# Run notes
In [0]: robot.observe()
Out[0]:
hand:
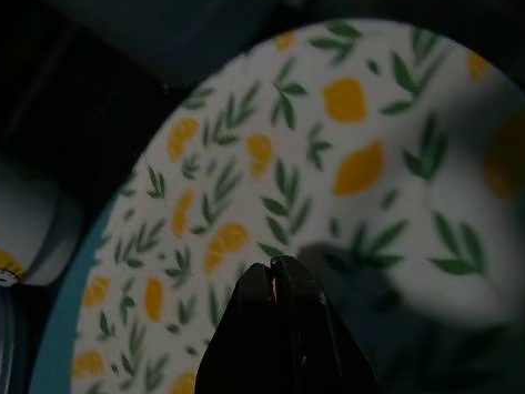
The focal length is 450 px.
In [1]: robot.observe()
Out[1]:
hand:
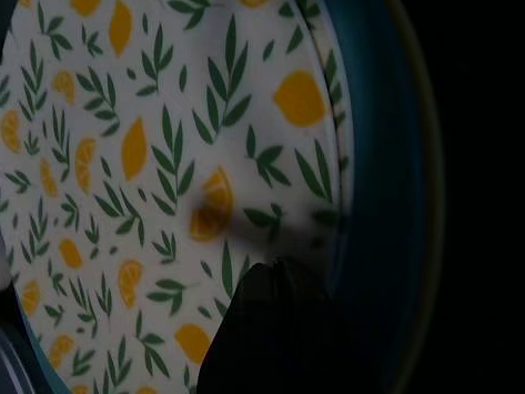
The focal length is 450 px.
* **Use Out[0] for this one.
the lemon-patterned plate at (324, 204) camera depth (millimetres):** 126
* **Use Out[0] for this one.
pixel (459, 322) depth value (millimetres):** 90
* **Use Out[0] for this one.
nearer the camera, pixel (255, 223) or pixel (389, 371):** pixel (389, 371)
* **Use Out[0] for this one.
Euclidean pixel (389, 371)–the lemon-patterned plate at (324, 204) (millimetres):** 47
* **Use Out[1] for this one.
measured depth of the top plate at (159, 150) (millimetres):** 137
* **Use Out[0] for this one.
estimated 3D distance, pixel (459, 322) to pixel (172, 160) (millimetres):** 124
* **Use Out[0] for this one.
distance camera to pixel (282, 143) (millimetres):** 143
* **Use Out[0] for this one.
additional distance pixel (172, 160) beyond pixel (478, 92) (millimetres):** 77
